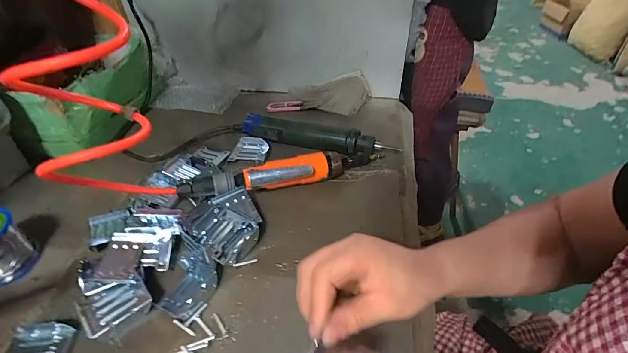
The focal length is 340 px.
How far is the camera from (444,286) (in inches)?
10.62

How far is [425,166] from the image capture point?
1088 mm

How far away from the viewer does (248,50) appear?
0.666 m

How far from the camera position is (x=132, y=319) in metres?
0.345

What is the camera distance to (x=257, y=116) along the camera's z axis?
1.867 feet

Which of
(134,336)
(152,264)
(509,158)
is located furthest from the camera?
(509,158)

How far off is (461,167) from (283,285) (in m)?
1.465

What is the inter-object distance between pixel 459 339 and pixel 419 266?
10.09 inches

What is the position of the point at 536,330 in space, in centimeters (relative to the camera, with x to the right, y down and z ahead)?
(28.2, 19.6, 43.1)

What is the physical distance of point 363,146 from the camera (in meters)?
0.523

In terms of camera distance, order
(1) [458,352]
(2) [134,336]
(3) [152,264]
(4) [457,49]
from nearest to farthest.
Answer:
(2) [134,336] < (3) [152,264] < (1) [458,352] < (4) [457,49]

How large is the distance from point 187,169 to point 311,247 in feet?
0.743

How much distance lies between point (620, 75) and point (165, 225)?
2.657 m

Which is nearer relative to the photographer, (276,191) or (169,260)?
(169,260)

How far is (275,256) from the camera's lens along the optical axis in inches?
15.64

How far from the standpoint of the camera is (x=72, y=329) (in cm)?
33.4

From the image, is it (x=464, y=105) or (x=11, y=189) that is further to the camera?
(x=464, y=105)

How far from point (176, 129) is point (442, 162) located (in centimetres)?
86.4

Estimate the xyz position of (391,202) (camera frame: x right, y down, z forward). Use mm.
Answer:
(110, 37, 478)

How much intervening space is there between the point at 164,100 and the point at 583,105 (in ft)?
7.468

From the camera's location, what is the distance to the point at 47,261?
41.1cm

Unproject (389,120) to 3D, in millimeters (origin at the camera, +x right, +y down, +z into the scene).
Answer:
(142, -104, 638)
